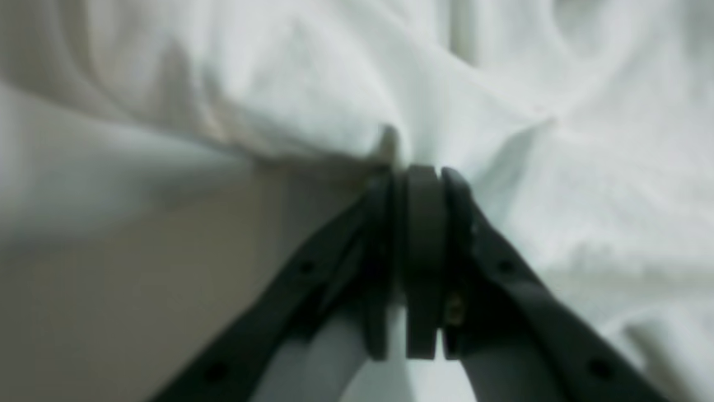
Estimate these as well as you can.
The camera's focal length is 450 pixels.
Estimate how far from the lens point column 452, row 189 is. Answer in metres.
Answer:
It's roughly 0.104 m from the lens.
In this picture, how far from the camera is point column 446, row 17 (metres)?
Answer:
Approximately 0.141 m.
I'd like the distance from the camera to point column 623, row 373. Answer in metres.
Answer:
Its depth is about 0.057 m.
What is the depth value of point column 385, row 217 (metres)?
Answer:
That's 0.099 m.
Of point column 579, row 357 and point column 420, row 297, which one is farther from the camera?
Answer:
My answer is point column 420, row 297.
